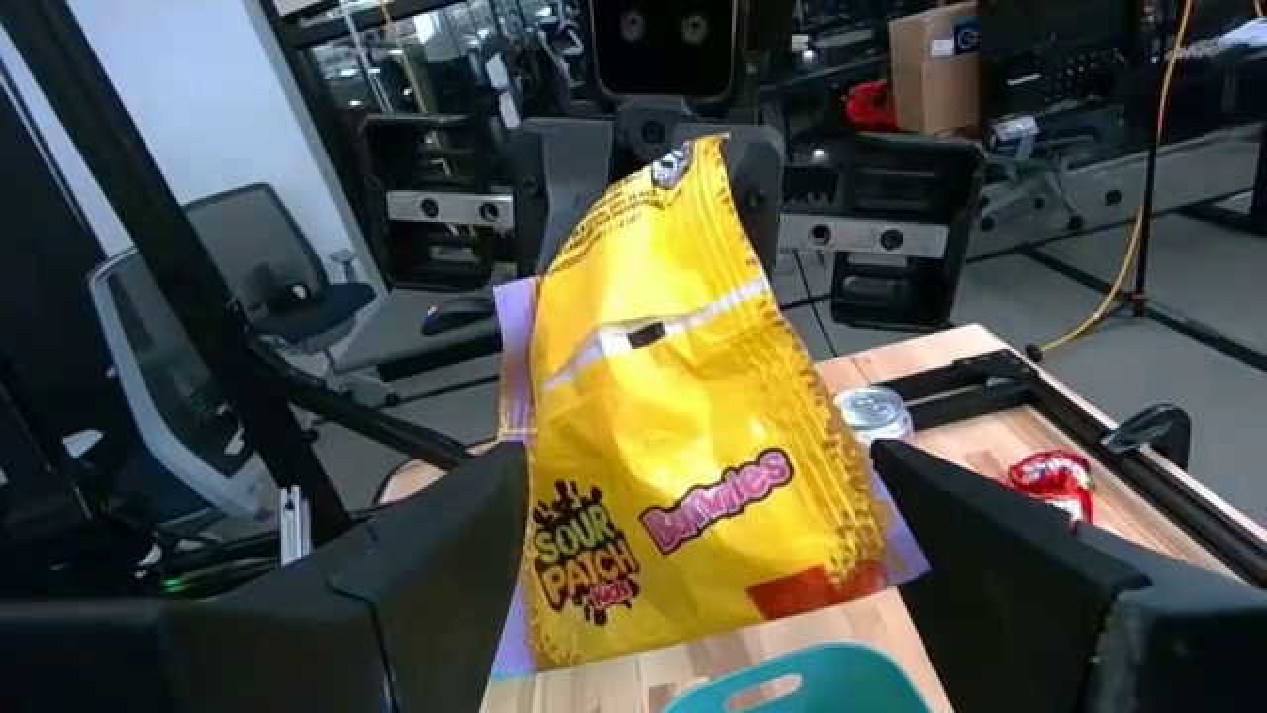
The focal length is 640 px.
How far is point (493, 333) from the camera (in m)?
1.055
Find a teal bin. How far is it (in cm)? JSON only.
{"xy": [856, 682], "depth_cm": 36.5}
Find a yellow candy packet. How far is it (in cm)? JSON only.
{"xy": [715, 517], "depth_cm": 9.5}
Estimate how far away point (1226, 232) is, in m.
2.660
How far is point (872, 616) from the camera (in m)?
0.469
